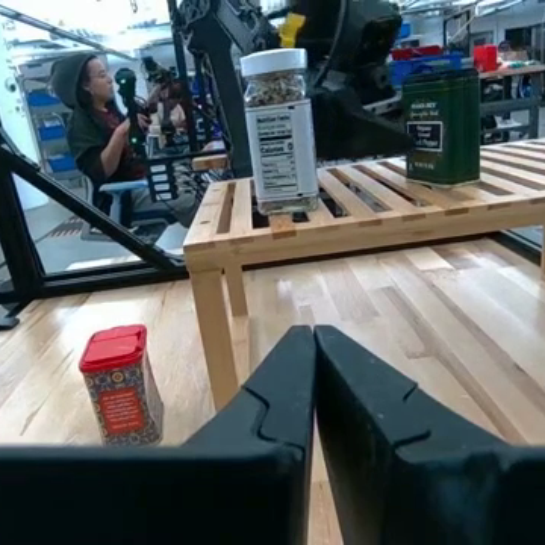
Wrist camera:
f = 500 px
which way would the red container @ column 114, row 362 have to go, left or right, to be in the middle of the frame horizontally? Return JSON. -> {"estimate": "right"}
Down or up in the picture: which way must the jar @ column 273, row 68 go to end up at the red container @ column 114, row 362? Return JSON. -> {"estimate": "down"}
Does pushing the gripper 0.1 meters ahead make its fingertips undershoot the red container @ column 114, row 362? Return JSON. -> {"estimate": true}
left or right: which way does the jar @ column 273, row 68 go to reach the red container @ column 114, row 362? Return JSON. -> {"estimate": "left"}
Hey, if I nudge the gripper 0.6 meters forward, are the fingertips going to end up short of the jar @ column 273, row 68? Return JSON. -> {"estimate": false}
